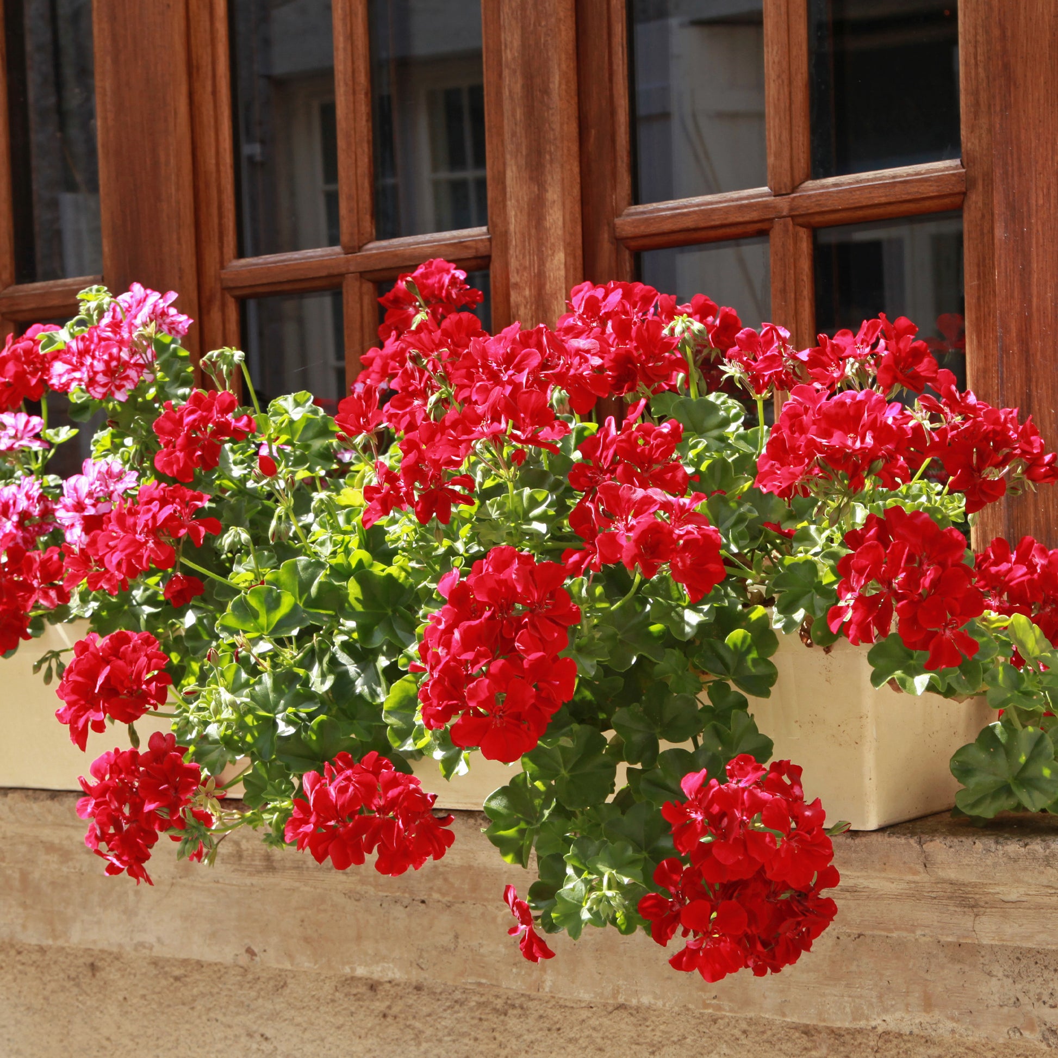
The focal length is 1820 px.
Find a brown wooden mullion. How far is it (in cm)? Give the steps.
Location: (802, 205)
Edge pixels: (615, 228), (964, 183)
Size in pixels = √((964 - 615)² + (228 - 183)²) = 352 px
Real size ≈ 26.9 cm
Depth = focal length × real size / size in pixels = 1820 × 26.9 / 352 = 139.1 cm
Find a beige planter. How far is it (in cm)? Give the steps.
Location: (824, 738)
Edge pixels: (414, 767), (994, 716)
Size in pixels = √((994 - 414)² + (767 - 716)²) = 582 px
Real size ≈ 38.7 cm
Depth = focal length × real size / size in pixels = 1820 × 38.7 / 582 = 121.0 cm
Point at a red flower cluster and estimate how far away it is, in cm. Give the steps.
Location: (743, 872)
Edge pixels: (717, 979), (775, 762)
Size in pixels = √((775 - 717)² + (979 - 762)²) = 225 px
Real size ≈ 13.2 cm
Depth = focal length × real size / size in pixels = 1820 × 13.2 / 225 = 106.8 cm
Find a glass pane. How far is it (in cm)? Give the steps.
Location: (896, 278)
Edge pixels: (816, 253), (964, 299)
Size in pixels = √((964 - 816)² + (299 - 253)²) = 155 px
Real size ≈ 11.8 cm
Depth = focal length × real size / size in pixels = 1820 × 11.8 / 155 = 138.6 cm
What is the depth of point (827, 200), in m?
1.386
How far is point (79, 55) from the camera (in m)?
1.714
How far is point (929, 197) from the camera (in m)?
1.356
